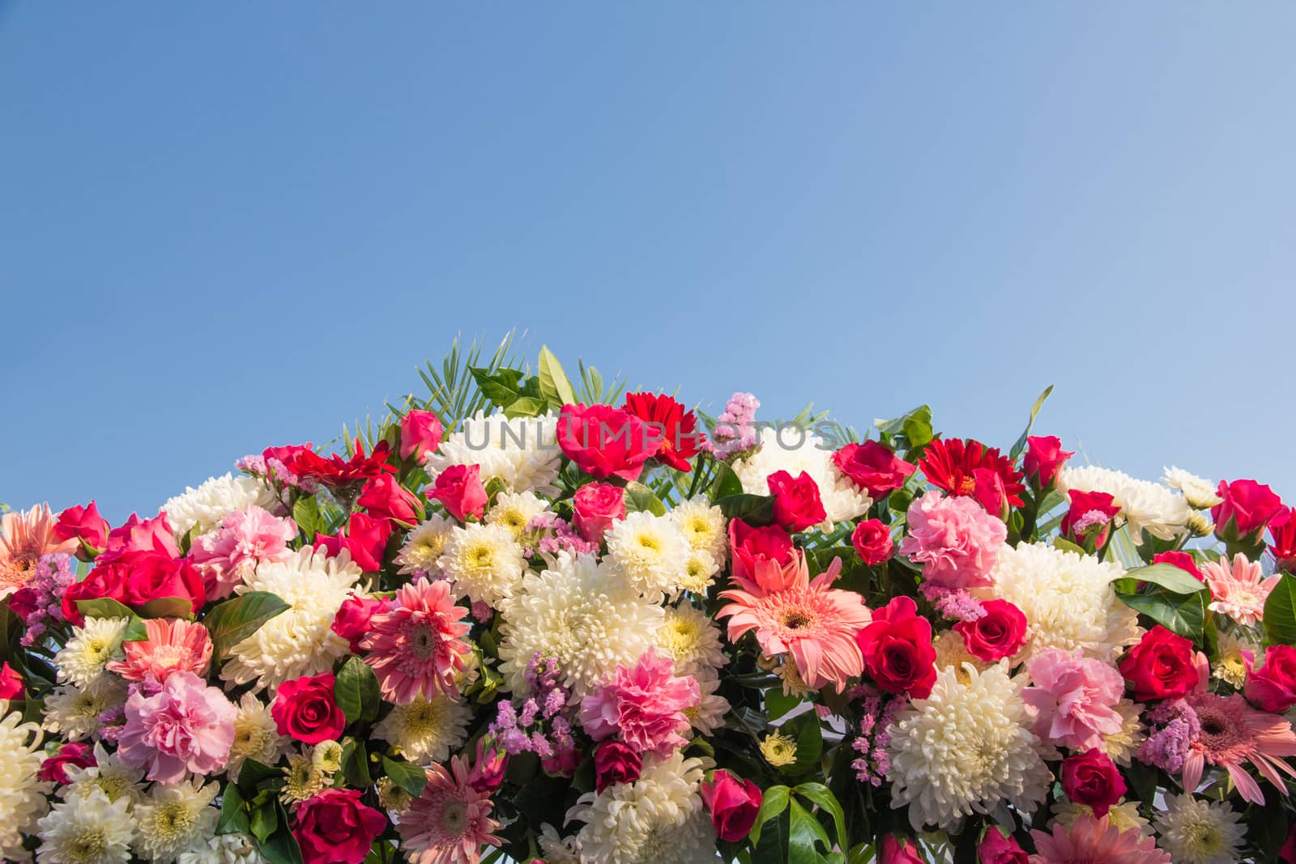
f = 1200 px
open gripper how much for the ruffled pink flower at (418, 643)? -> about 74mm
Is the cream chrysanthemum at (577, 623)'s width bigger than 70mm? -> yes
What depth would a depth sensor at the camera report for the ruffled pink flower at (418, 643)? -> about 686mm
Width of the pale pink flower at (800, 618) please. -> about 88mm
Range to the cream chrysanthemum at (577, 623)? -> about 685mm
I'm about to grab the pink carnation at (641, 705). How wide is it? -> about 67mm
